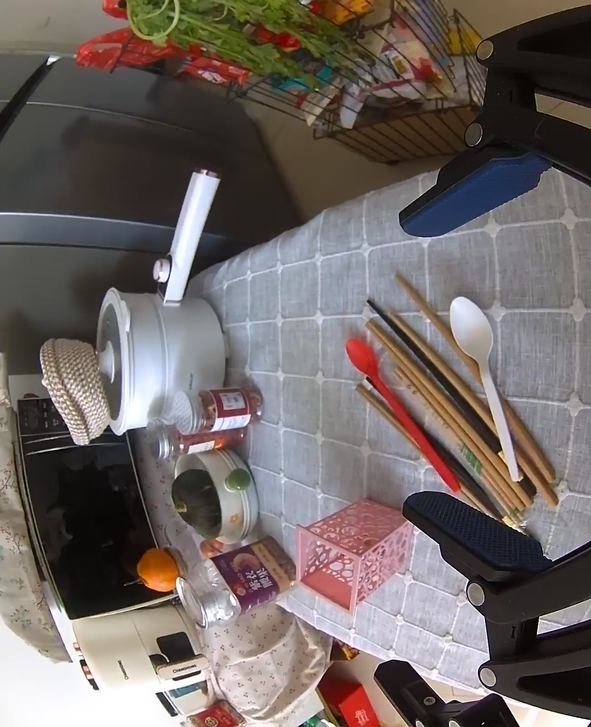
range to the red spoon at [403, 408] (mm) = 317
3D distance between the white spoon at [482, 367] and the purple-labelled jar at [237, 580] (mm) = 412
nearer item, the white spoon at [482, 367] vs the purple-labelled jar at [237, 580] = white spoon
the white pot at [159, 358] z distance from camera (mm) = 450
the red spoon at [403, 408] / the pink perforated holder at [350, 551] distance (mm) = 145
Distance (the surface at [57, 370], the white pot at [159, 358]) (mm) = 164
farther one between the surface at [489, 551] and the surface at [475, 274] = surface at [475, 274]
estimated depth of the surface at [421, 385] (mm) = 302
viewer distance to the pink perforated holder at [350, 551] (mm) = 248
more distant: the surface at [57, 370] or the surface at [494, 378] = surface at [57, 370]
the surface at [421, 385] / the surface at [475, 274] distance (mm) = 114
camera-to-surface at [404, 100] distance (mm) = 373
